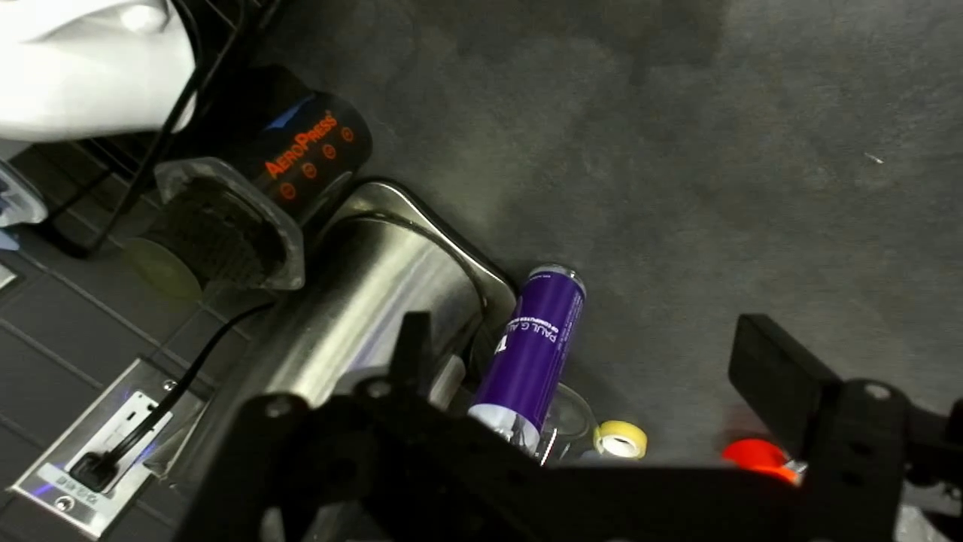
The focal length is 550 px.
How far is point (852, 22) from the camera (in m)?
0.25
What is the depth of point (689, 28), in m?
0.28
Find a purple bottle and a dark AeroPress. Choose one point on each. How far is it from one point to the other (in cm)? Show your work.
Purple bottle: pixel (531, 346), depth ≈ 36.3 cm
Dark AeroPress: pixel (300, 155), depth ≈ 35.2 cm
Gap across the image ≈ 19.3 cm
Depth gap = 36.3 - 35.2 = 1.1 cm
Straight-line distance = sqrt(gap across the image^2 + depth gap^2) = sqrt(19.3^2 + 1.1^2) = 19.3 cm
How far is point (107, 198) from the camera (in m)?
0.47
